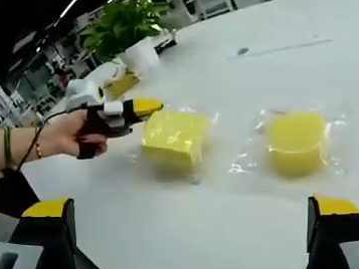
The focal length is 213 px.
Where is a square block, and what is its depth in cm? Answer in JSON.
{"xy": [174, 140], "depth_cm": 30.4}
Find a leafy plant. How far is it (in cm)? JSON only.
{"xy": [125, 21], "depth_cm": 73.7}
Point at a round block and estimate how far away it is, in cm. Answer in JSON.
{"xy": [296, 143], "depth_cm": 21.9}
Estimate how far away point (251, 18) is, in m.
0.809
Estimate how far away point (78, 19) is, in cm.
498.5
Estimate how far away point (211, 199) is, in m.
0.259
